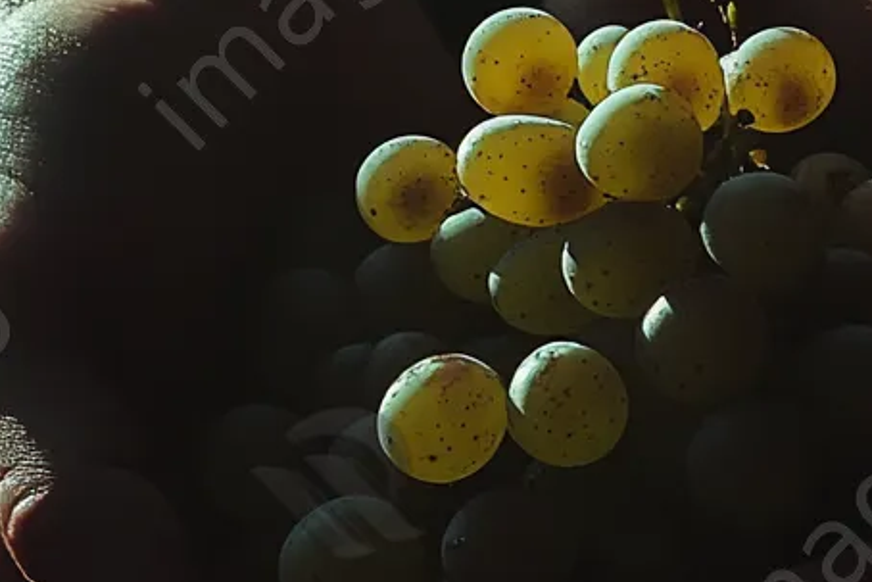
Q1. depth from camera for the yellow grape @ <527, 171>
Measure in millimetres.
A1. Maybe 411 millimetres.

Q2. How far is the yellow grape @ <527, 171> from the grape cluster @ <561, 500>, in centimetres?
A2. That's roughly 4.6 centimetres.

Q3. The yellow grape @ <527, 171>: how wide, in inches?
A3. Best guess: 0.6 inches.

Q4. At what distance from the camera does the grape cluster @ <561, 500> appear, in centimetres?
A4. Somewhere near 40.4 centimetres.

